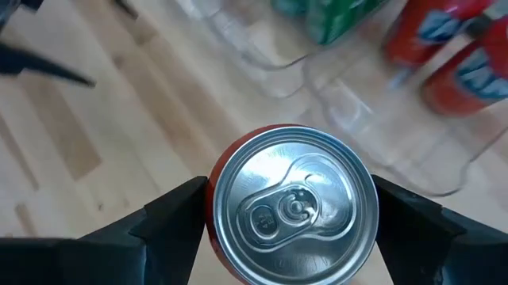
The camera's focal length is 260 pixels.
Input: What's the left-right separation from the fingertips to the held red can located at (293, 207)?
Output: Right 0.001 m.
Input: For the next grasp on the red cans located at (475, 73), shift left or shift right?
(A) right
(B) left
Output: (A) right
Input: How far is the red cans located at (475, 73) displaced vertically from the end effector's aim, in the end effector frame?
(A) down 0.035 m
(B) up 0.035 m
Output: (B) up 0.035 m
